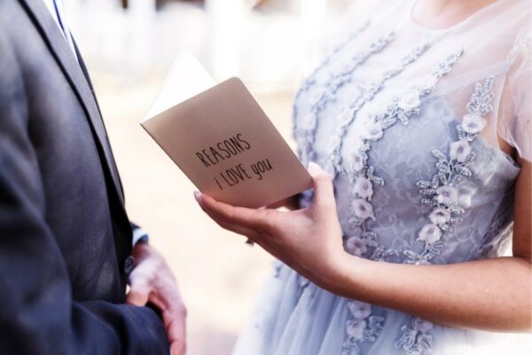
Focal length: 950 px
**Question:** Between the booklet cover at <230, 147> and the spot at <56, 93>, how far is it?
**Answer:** About 205 millimetres.

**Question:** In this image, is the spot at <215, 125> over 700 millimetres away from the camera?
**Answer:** Yes.

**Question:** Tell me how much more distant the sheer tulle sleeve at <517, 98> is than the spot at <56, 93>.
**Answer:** About 148 millimetres.

